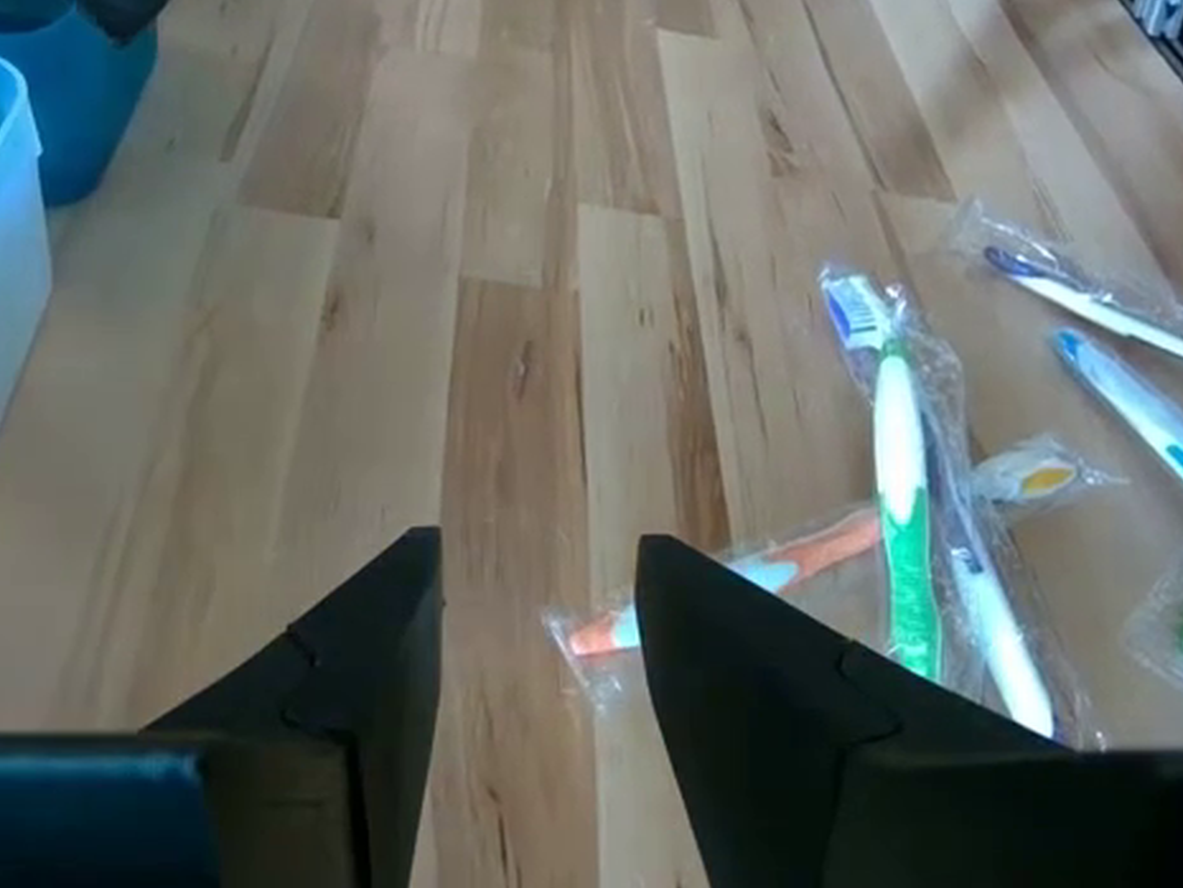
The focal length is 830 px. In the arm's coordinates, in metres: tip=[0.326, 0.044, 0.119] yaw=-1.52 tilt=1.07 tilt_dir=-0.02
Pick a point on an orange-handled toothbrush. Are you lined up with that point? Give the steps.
Orange-handled toothbrush: at (830, 550)
Spot straight below the gripper: (453, 834)
Offset right in the image ≈ 0.115 m
Offset up in the image ≈ 0.083 m
Image right, in the arm's axes = (cos(yaw), sin(yaw)) = (cos(-1.52), sin(-1.52)) = (0.051, -0.999)
Image up, in the arm's axes = (-sin(yaw), cos(yaw)) = (0.999, 0.051)
Move = offset right × image right + offset up × image up = 0.115 × (0.051, -0.999) + 0.083 × (0.999, 0.051) = (0.089, -0.111) m
Target = tip + move = (0.326, 0.044) + (0.089, -0.111) = (0.415, -0.067) m
Length of the move = √(0.089² + (-0.111)²) = 0.142 m
Lined up (within 0.02 m)? 0.142 ≥ 0.02, so no
